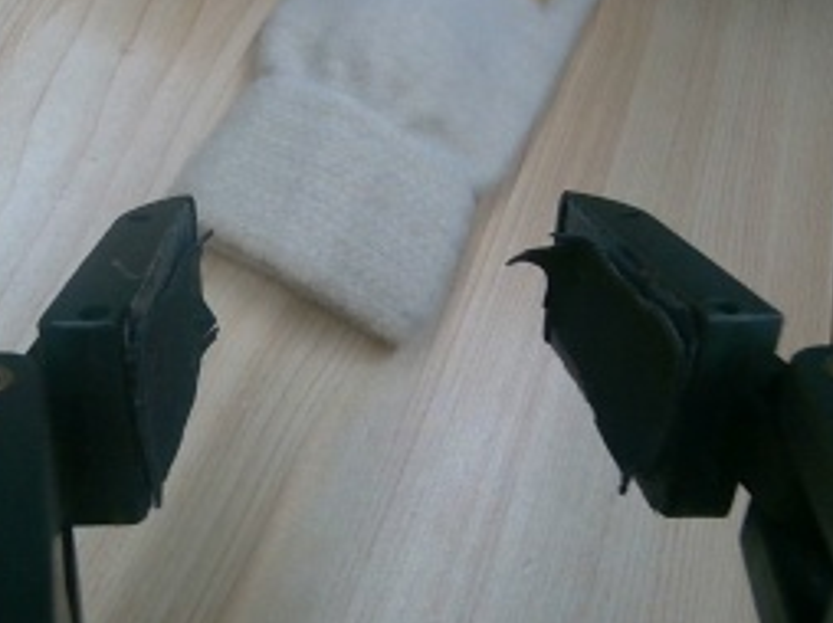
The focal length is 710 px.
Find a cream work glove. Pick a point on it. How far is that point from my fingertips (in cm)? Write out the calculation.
Where the fingertips would meet: pixel (363, 231), depth ≈ 10.8 cm
Cream work glove: pixel (372, 132), depth ≈ 19.6 cm
Ahead = object depth - fingertip depth = 19.6 - 10.8 = 8.8 cm
Right of the fingertips ≈ 0.6 cm
Down from the fingertips ≈ -3.1 cm
Straight-line distance = √(ahead² + right² + down²) = √(8.8² + 0.6² + (-3.1)²) = 9.3 cm
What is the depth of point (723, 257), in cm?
22.7
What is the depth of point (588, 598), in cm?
17.1
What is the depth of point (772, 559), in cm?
6.9
